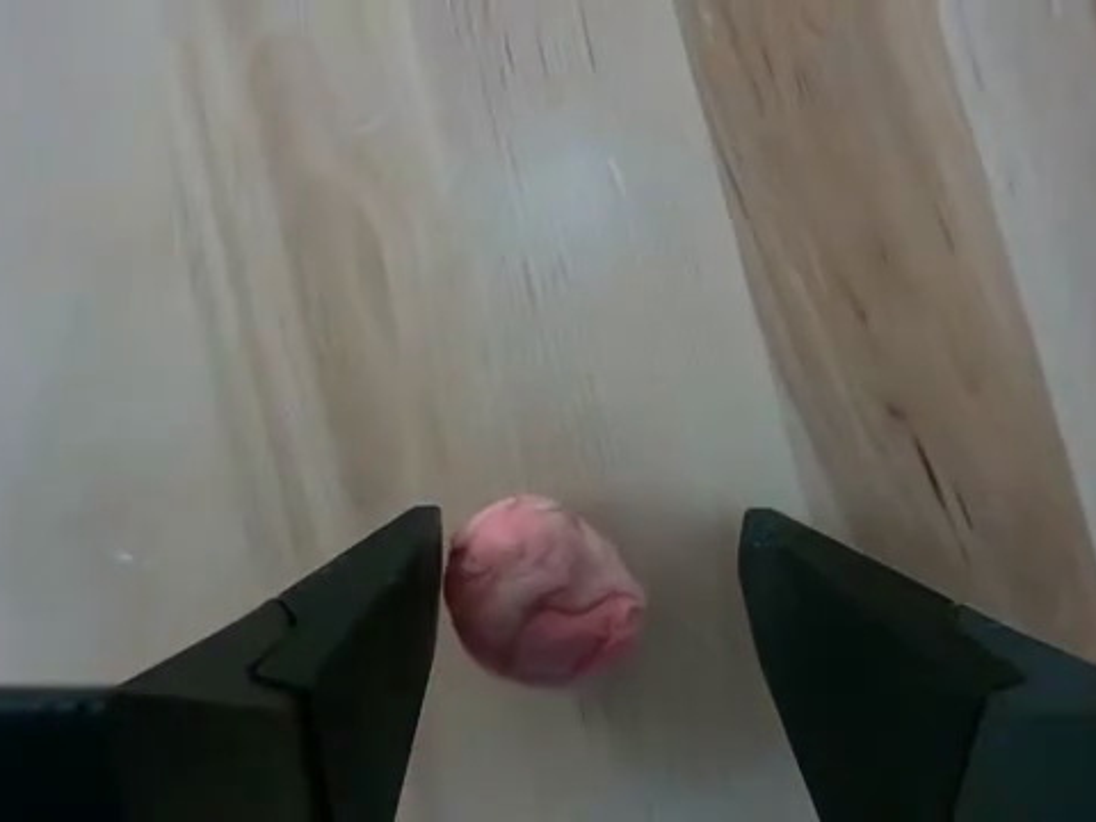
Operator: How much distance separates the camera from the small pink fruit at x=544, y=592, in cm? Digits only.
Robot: 9.5
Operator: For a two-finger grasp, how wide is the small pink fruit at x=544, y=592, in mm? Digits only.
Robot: 24
